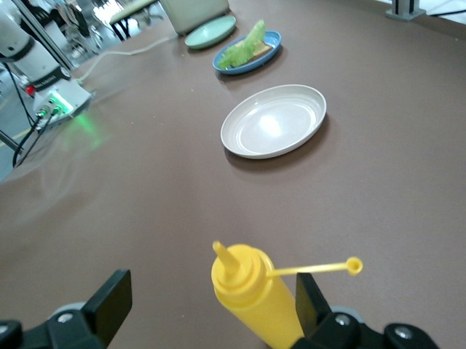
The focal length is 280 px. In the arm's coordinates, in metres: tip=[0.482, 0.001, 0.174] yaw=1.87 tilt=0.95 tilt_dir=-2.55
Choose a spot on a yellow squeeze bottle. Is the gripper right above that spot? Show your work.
Yellow squeeze bottle: pixel (259, 299)
Spot straight below the gripper: (238, 298)
Error right in the picture ≈ 0.012 m
Error up in the picture ≈ -0.001 m
Picture right, in the arm's axes = (cos(yaw), sin(yaw)) = (cos(1.87), sin(1.87)) = (-0.295, 0.956)
Picture up, in the arm's axes = (-sin(yaw), cos(yaw)) = (-0.956, -0.295)
Move = error right × picture right + error up × picture up = 0.012 × (-0.295, 0.956) + (-0.001) × (-0.956, -0.295) = (-0.003, 0.012) m
Goal = tip + move = (0.482, 0.001) + (-0.003, 0.012) = (0.479, 0.013) m
Length of the move = √((-0.003)² + 0.012²) = 0.012 m
Lined up (within 0.02 m)? 0.012 < 0.02, so yes
